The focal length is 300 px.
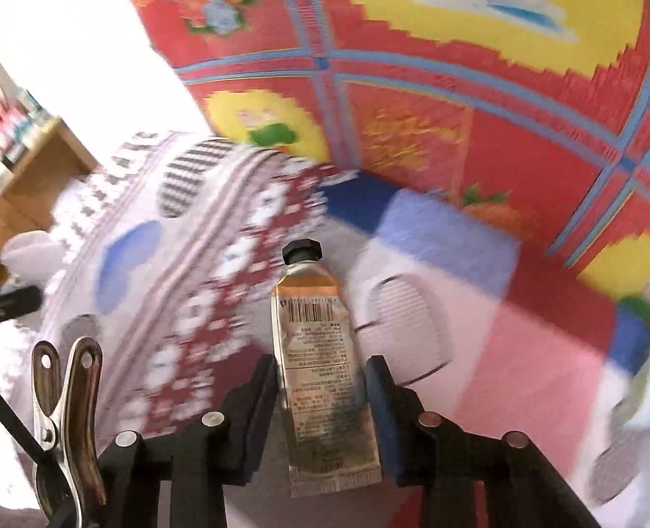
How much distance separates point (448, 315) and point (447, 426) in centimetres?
8.0

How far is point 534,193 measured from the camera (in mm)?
117

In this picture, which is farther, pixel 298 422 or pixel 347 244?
pixel 347 244

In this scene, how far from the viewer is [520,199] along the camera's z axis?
12.6 centimetres

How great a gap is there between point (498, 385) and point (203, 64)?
272 mm

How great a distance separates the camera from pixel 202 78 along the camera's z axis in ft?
0.597

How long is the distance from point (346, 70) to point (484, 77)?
2.64 inches

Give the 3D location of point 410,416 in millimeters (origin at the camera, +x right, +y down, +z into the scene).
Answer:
(26, 46, 79)

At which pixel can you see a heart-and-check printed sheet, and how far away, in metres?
[208,272], 0.186 metres

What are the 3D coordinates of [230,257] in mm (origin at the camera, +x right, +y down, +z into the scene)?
(-62, -5, 188)

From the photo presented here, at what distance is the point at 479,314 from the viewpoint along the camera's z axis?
13.9 cm

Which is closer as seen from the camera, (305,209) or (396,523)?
(396,523)

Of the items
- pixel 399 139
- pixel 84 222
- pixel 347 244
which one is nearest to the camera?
pixel 399 139

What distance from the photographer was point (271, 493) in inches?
4.49

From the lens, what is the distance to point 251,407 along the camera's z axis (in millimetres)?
81

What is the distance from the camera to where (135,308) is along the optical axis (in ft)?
0.613

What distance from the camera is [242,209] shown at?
0.204 meters

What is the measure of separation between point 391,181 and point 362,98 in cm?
6.3
